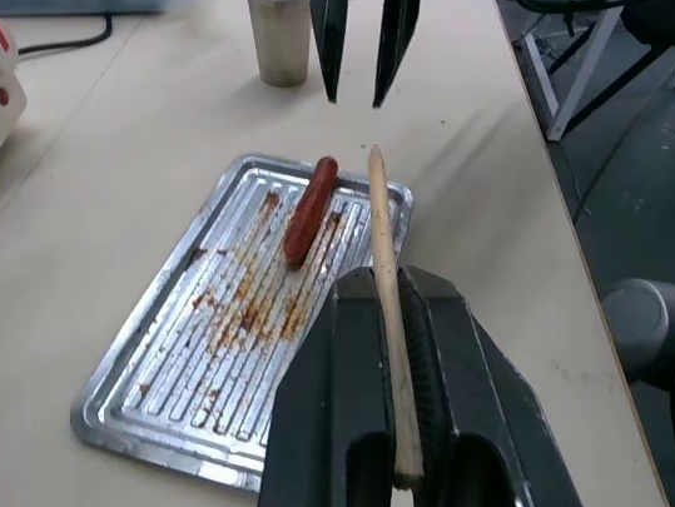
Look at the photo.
In three-dimensional space, how far apart are the point at (117, 388) and the point at (82, 475)? No need to be exact. Answer in a sentence.
A string stretched from the point at (117, 388) to the point at (82, 475) would measure 4 centimetres.

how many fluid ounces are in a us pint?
16 fluid ounces

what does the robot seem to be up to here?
it looks like it's handling a pointed wooden stick, maybe to skewer the sausage.

What distance is the point at (117, 388) from the camera at? No need to be exact. Answer in a sentence.
The distance between the lens and the point at (117, 388) is 26 centimetres.

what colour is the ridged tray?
shiny silver

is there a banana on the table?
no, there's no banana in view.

From the camera, how far is the point at (188, 41)? No need to be exact. Answer in a sentence.
The distance between the camera and the point at (188, 41) comes out to 52 centimetres.

Find the real distance, not the image one, between the cup at (284, 29) and the point at (188, 41). No need to be exact. Answer in a sentence.
The real-world distance between the cup at (284, 29) and the point at (188, 41) is approximately 15 centimetres.

